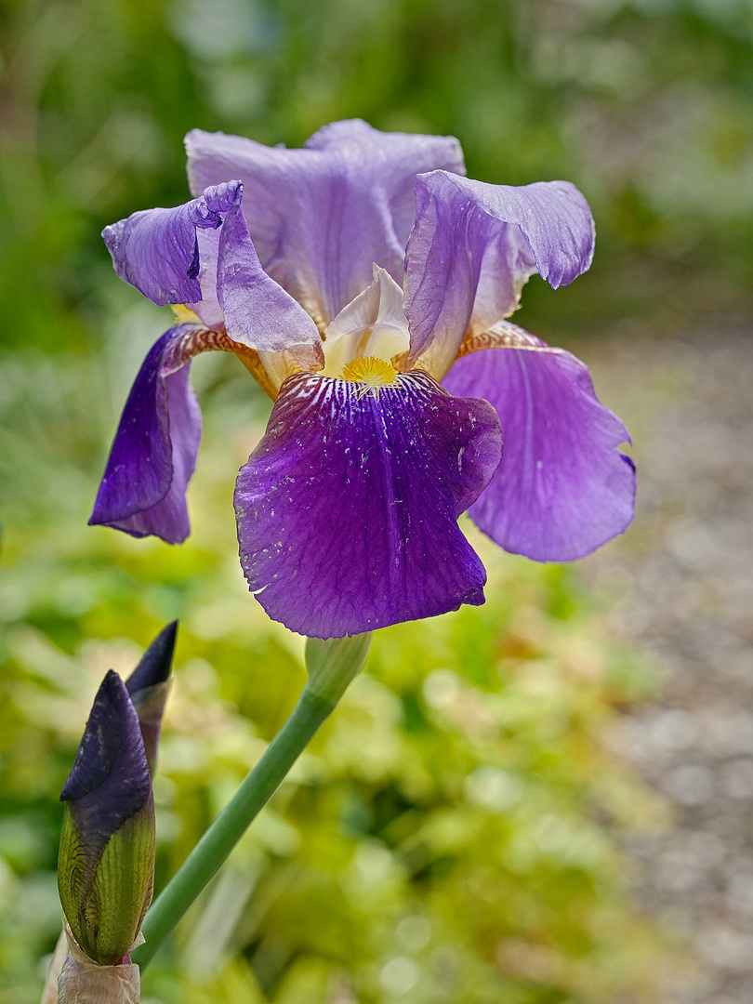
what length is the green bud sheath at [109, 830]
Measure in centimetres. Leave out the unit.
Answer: 5.1
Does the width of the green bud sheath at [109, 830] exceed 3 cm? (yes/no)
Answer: no
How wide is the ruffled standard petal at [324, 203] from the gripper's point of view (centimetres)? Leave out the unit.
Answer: 6.0
